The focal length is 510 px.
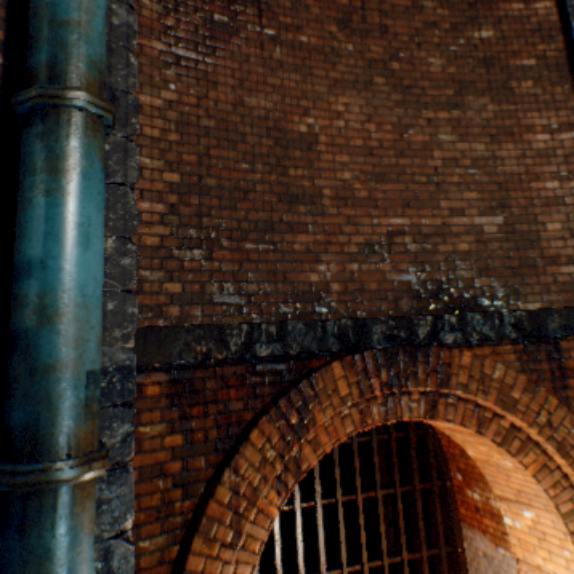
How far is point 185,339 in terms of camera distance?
13.0ft

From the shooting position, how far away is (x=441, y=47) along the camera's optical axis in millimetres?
5497

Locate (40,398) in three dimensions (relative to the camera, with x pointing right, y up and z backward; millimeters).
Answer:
(-1330, -576, -2857)

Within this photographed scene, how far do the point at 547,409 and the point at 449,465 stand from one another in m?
3.21

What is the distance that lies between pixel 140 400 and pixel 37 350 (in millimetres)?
1101

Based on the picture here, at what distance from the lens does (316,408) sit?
14.6 ft

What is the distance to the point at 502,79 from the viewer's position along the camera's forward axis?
556cm

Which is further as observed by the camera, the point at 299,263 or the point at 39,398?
the point at 299,263

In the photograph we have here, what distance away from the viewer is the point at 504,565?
7.11 meters

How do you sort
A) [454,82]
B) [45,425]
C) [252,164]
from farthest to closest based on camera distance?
1. [454,82]
2. [252,164]
3. [45,425]

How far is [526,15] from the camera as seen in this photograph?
18.6 feet

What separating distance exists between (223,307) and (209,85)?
1987mm

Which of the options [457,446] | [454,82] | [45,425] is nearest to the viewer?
[45,425]

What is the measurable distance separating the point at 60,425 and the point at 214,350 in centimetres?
140

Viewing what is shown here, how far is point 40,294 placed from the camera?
290 cm

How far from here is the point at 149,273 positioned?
3958 mm

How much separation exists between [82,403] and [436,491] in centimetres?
633

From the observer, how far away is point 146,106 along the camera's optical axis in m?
4.07

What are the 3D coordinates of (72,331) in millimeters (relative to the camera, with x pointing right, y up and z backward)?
(-1214, -227, -2947)

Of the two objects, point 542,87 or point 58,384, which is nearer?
point 58,384

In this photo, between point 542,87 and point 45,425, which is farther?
point 542,87

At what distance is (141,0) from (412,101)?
2.92 metres

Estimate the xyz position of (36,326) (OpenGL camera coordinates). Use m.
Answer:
(-1.40, -0.20, -2.89)
